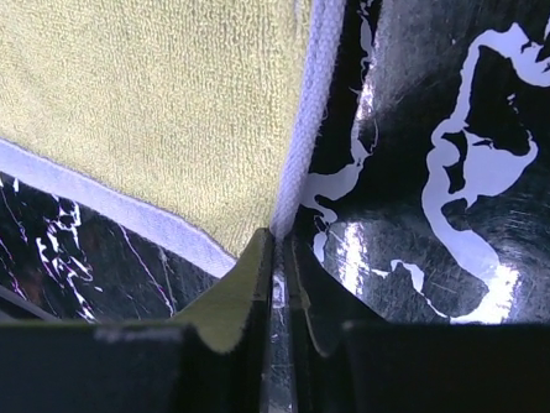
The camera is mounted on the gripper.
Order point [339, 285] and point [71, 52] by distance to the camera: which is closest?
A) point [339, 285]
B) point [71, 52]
A

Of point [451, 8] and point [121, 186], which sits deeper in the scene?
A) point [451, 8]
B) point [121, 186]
B

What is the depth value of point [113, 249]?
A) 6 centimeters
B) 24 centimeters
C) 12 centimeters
B

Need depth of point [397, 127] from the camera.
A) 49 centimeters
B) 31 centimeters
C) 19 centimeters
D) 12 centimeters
D

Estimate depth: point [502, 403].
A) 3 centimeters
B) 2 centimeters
A

